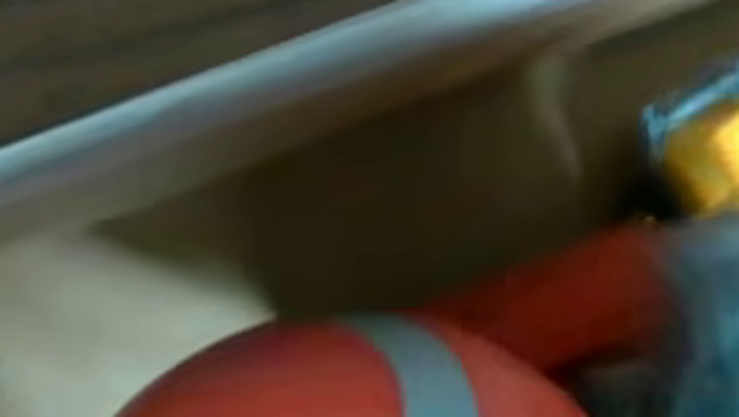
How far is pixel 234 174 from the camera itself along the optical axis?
15.8cm

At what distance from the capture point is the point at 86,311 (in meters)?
0.156

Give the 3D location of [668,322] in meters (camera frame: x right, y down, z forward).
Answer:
(0.029, 0.011, 0.087)

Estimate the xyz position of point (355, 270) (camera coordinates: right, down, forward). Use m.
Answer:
(-0.003, 0.011, 0.162)

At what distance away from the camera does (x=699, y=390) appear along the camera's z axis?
8.4 cm

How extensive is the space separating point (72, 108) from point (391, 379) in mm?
103

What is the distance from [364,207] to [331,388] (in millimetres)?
87

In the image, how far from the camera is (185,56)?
0.524ft

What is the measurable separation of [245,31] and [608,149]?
70mm

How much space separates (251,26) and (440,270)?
0.056 meters

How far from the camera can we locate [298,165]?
6.32 inches

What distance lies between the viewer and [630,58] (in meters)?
0.166

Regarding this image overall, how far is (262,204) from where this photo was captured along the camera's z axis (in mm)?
160

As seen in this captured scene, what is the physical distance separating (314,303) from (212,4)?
57 mm

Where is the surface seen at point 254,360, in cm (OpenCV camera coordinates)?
(-1.0, 1.4, 7.9)

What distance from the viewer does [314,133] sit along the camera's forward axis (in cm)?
15.5

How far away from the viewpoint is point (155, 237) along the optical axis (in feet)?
0.518
